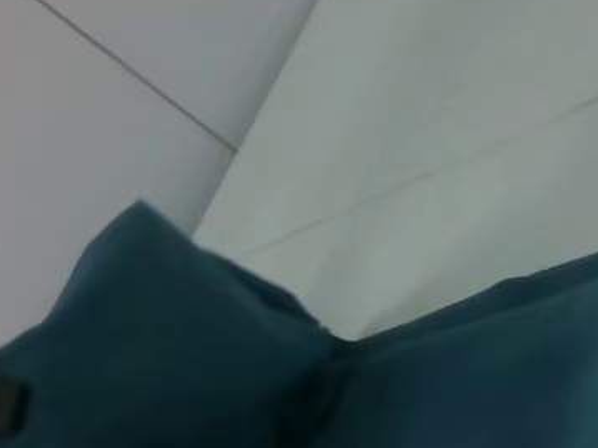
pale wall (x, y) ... column 4, row 44
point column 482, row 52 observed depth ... 710 mm
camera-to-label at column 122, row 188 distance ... label not found
